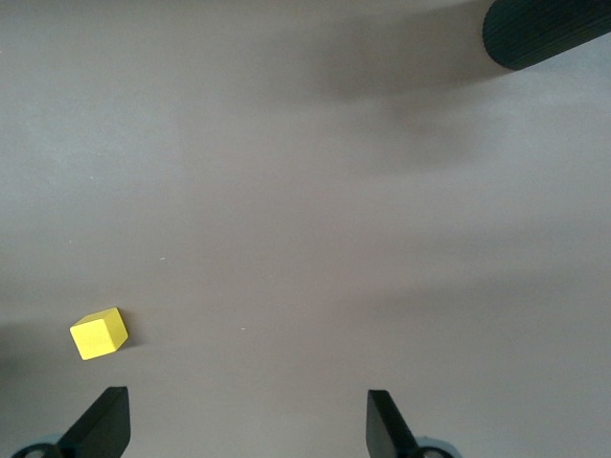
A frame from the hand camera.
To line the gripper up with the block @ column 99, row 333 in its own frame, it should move 22 centimeters left and 9 centimeters down.
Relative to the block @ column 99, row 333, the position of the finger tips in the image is lower.
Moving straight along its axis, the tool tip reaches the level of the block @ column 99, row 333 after 37 centimeters.
